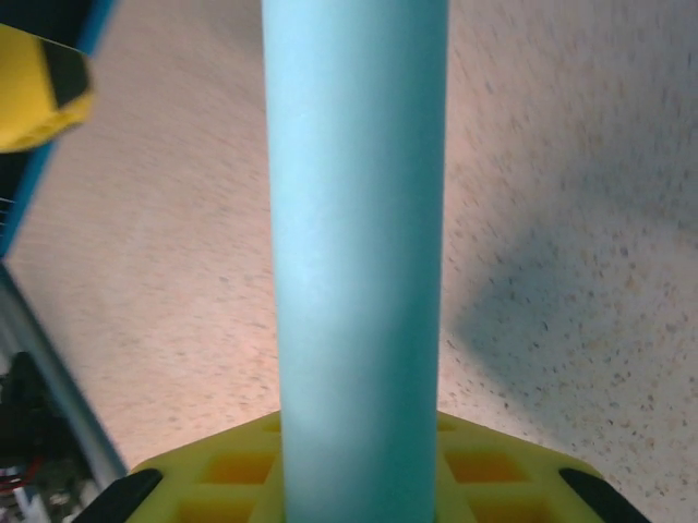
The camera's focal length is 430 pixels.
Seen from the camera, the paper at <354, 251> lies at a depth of 0.049 m.
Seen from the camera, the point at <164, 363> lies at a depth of 0.370 m.
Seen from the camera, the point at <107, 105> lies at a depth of 0.495 m.
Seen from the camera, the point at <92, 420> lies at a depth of 0.414 m.
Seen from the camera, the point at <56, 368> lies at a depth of 0.464 m.
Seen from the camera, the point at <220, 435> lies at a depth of 0.075 m.
